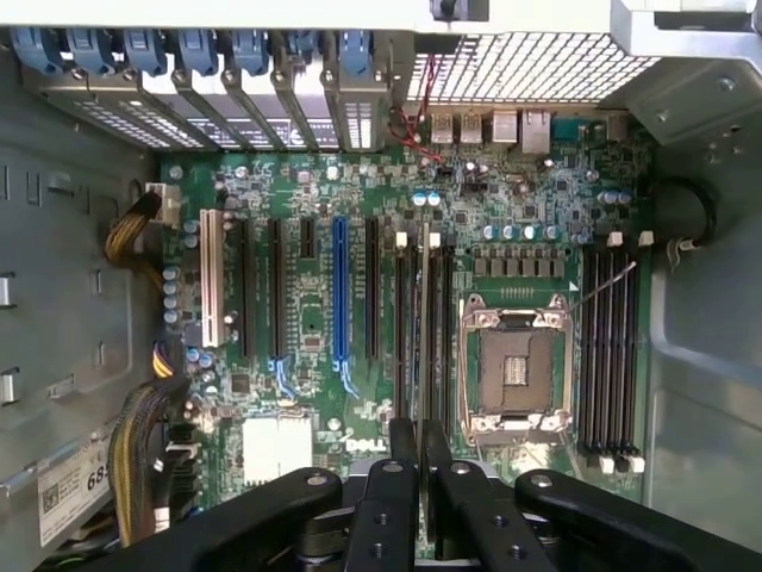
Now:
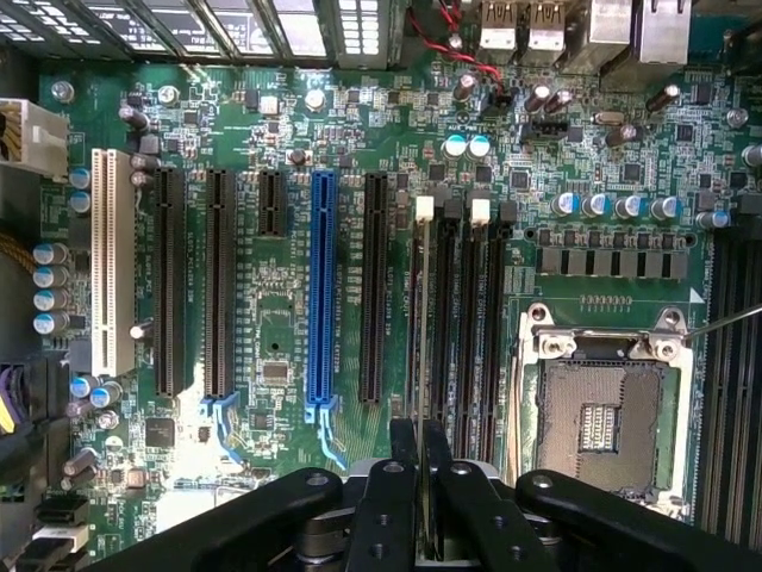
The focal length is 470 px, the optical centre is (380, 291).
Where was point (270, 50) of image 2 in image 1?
[303, 142]
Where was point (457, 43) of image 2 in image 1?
[418, 138]
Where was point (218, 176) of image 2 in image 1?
[275, 223]
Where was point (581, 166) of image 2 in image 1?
[498, 208]
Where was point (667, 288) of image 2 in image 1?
[555, 282]
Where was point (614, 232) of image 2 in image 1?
[521, 248]
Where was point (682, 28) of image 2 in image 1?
[545, 133]
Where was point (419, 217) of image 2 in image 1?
[398, 244]
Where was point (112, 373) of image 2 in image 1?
[215, 345]
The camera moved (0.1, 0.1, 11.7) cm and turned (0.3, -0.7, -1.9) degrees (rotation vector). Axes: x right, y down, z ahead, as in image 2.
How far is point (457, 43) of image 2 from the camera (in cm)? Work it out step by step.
In image 1: (418, 138)
Lens distortion: small
With the camera's turn undone = (418, 138) rotated by (-0.3, 0.7, 1.9) degrees = (429, 142)
Disparity in y = 142 - 43 = 99 px
Pixels from centre = 142 - 291 = -149 px
Depth = (focal length * move down - pixels from centre * move ahead) / disparity = (470 * 0.1 - (-149) * 11.7) / 99 = (47 - (-1743.3)) / 99 = 1790.3 / 99 = 18.1 cm
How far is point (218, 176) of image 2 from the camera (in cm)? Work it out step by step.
In image 1: (275, 223)
Lens distortion: small
With the camera's turn undone = (275, 223) rotated by (-0.3, 0.7, 1.9) degrees = (283, 222)
Disparity in x = 283 - 218 = 65 px
Pixels from centre = 283 - 380 = -97 px
Depth = (focal length * move right - pixels from centre * move ahead) / disparity = (470 * 0.1 - (-97) * 11.7) / 65 = (47 - (-1134.9)) / 65 = 1181.9 / 65 = 18.2 cm
